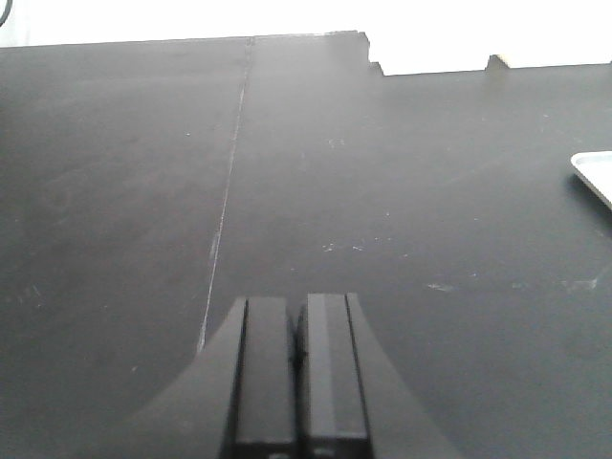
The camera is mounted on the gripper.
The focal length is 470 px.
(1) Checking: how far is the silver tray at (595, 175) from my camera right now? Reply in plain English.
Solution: Somewhere near 15.4 in.
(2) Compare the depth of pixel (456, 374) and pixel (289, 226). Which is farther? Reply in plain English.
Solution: That would be pixel (289, 226).
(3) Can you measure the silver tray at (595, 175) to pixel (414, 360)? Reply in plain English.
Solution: I'd say 9.8 in.
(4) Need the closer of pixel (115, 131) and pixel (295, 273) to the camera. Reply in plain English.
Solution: Pixel (295, 273) is the nearer one.
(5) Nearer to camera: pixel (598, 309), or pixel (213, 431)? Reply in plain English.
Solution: Pixel (213, 431) is closest.
